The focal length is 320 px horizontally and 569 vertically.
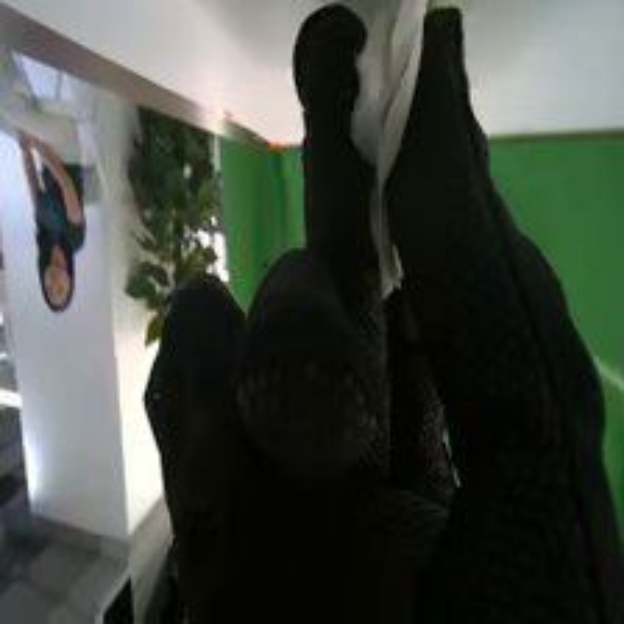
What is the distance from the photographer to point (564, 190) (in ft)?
3.22

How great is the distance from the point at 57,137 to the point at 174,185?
31.13 inches

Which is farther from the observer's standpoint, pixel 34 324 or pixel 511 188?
pixel 34 324

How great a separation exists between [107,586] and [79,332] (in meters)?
1.18

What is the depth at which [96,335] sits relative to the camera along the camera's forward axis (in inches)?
99.63

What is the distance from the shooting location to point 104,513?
2.69 m

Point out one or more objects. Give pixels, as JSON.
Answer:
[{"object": "whitish strip", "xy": [391, 104]}]

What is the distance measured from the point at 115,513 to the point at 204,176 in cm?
180.0

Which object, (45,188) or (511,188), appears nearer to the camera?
(511,188)

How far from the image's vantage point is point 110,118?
247.7 cm

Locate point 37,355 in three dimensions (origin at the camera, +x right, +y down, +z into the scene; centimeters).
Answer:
(-232.7, 21.5, 261.6)

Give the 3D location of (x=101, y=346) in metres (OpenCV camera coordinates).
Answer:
(-1.731, 0.170, 2.534)

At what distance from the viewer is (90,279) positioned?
97.95 inches

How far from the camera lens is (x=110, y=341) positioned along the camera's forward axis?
2523 millimetres

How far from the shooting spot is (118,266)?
8.403ft

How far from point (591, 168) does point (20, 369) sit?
3794 millimetres

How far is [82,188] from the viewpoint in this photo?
233.3cm
